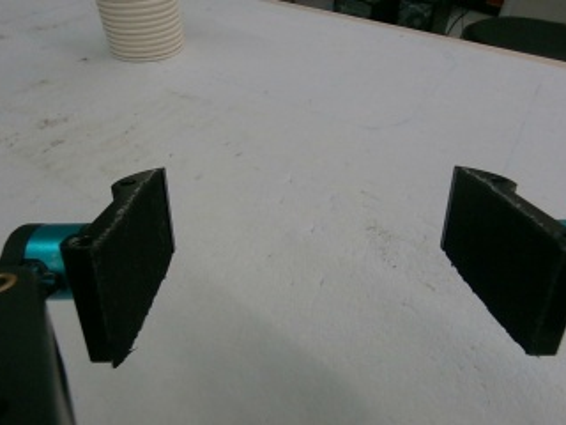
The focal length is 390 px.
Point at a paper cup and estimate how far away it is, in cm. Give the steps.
Location: (140, 22)
Edge pixels: (105, 30), (181, 30)
Apparent span = 181 − 105 = 76 px
Real span ≈ 6.9 cm
Depth = focal length × real span ÷ apparent span = 390 × 6.9 ÷ 76 = 35.4 cm
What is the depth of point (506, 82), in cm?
32.4
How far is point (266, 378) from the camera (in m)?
0.15
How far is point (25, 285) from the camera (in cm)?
6.6
